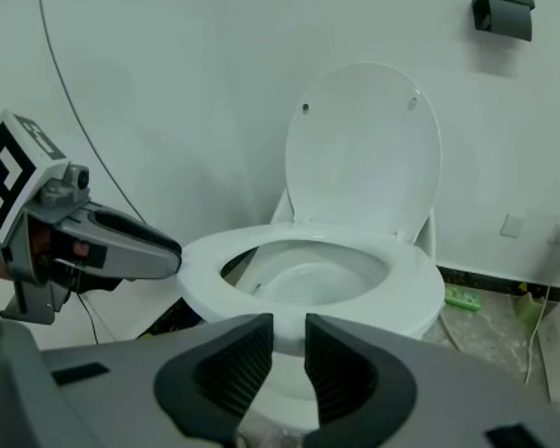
Prompt: The spot at (x=433, y=86) — depth?
Response: 0.418 meters

Prompt: I want to know how far the spot at (x=456, y=122) is from the camera.
Response: 0.429 meters

Prompt: Is it the spot at (x=188, y=105) or the spot at (x=453, y=196) that's farther from the camera?
Response: the spot at (x=188, y=105)

Prompt: Compared with the spot at (x=414, y=182), is the spot at (x=212, y=109) closer to the camera?
Response: no

Prompt: Looking at this photo, what's the depth of the spot at (x=422, y=64)?
Response: 0.400 meters

